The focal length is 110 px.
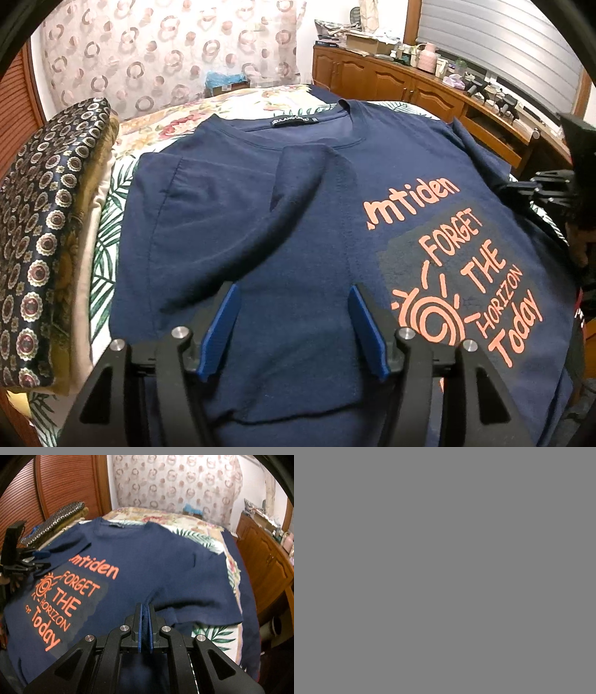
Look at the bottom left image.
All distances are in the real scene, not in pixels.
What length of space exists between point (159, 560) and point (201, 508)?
6.350 feet

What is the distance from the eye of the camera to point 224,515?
1.326m

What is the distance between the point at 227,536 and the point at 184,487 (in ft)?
3.817

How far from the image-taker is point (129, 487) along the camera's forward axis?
1620 mm

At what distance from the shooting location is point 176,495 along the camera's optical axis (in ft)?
4.907

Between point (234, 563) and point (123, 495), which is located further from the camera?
point (123, 495)

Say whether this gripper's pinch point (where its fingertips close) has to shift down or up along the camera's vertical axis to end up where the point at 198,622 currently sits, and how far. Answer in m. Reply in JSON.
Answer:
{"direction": "down", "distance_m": 0.022}

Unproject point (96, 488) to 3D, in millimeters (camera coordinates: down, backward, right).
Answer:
(-1040, -933, -556)

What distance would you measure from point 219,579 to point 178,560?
84 millimetres

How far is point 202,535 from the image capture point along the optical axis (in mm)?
277

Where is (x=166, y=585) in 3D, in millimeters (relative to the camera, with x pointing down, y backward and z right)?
(12, -162, 33)

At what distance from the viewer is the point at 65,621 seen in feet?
0.420

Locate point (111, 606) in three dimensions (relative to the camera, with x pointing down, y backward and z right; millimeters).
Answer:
(41, -148, -45)

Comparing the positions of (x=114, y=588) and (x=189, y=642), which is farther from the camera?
(x=114, y=588)

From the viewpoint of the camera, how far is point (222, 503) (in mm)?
1210

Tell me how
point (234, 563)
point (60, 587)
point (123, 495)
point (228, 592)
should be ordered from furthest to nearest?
point (123, 495)
point (234, 563)
point (60, 587)
point (228, 592)

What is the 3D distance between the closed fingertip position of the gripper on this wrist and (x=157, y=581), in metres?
0.055

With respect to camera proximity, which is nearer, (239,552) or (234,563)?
(234,563)

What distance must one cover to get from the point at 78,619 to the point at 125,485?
234.4cm

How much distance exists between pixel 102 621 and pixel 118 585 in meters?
0.060

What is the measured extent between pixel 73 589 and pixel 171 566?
17.6 centimetres

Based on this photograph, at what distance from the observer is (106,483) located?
1536 millimetres

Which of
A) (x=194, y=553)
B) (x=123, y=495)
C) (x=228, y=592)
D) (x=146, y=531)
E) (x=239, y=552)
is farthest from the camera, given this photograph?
(x=123, y=495)

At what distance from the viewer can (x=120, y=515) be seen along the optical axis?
1.131m

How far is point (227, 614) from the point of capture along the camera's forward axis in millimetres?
124

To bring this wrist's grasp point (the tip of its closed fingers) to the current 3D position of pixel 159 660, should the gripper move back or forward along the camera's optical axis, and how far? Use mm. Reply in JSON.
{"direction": "back", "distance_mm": 29}

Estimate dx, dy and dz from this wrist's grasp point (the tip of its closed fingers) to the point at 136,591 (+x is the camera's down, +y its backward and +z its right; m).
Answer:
(-0.016, -0.034, -0.012)
